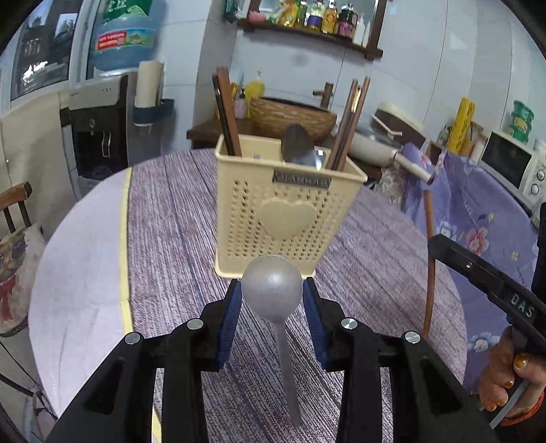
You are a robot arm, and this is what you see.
more distant: the point at [374, 59] or the cream perforated utensil holder	the point at [374, 59]
the point at [134, 295] depth from viewpoint	19.7 centimetres
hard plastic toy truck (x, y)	no hard plastic toy truck in view
the point at [256, 209] / the purple striped cloth @ [173, 217] distance	19.0 centimetres
